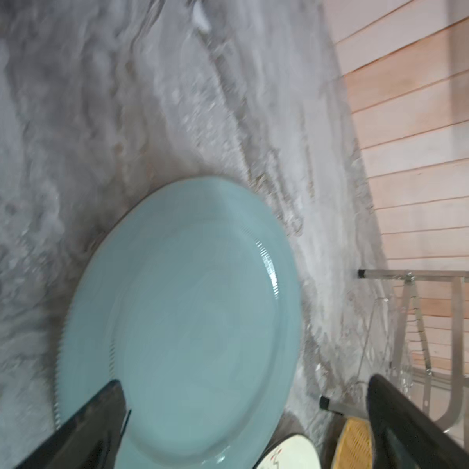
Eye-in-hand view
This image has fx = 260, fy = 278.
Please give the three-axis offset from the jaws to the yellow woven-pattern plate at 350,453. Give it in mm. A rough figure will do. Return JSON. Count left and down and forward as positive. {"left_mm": -169, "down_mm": 373, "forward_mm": 166}
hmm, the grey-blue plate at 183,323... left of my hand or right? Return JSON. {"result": "left"}
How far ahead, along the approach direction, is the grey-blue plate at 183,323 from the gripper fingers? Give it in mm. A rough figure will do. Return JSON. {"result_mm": 90}
